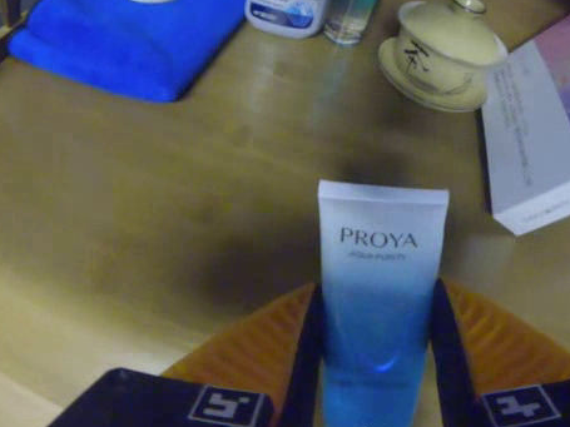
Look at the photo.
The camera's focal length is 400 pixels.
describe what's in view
A gripper with orange ribbed fingers and black-and-white markers is at the bottom of the frame, with a blue and white PROYA tube between the fingers. Behind it on a wooden surface are a blue cloth, the lower parts of two bottles, a lidded teacup on a saucer and a pale box at the right edge.
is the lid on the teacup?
Yes, it's on.
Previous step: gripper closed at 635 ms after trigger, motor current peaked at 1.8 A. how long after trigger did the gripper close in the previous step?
635 ms
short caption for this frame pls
Gripper at a PROYA tube on a wooden table
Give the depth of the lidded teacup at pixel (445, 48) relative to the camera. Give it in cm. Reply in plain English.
19.7 cm or so.
